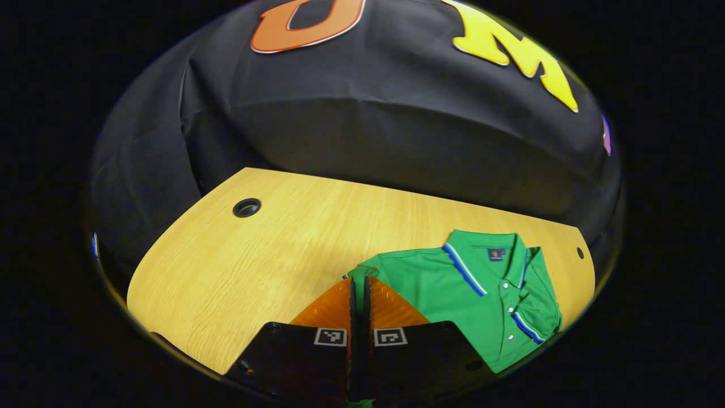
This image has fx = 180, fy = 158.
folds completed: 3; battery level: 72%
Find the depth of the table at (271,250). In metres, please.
0.191 m

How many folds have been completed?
Three folds have been completed.

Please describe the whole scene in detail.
A short-sleeved garment with a buttoned collar lies on a wooden table, near the jaws of a gripper that carry square black-and-white markers. Behind the table hangs dark fabric with large, brightly coloured letter shapes along the top. The view is rounded by a wide-angle lens and surrounded by black.

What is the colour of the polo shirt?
The polo shirt is green.

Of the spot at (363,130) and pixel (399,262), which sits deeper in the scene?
The spot at (363,130)

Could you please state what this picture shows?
The picture shows a gripper in front of a wooden table on which a collared shirt is lying, with a dark cloth backdrop behind it.

